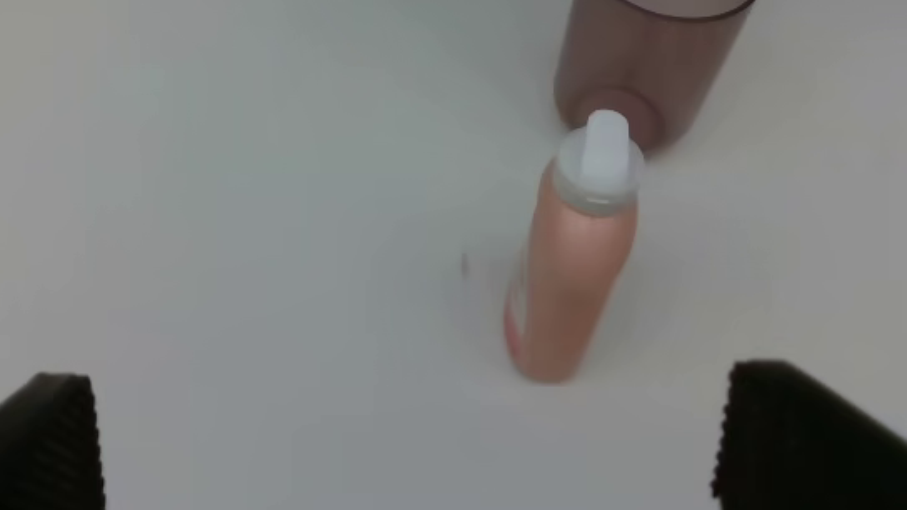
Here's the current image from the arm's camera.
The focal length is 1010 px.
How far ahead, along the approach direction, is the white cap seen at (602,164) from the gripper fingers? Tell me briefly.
Something like 191 millimeters.

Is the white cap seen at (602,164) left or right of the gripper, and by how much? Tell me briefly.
67 millimeters right, more or less.

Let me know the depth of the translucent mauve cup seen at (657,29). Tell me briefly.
Looks like 384 millimeters.

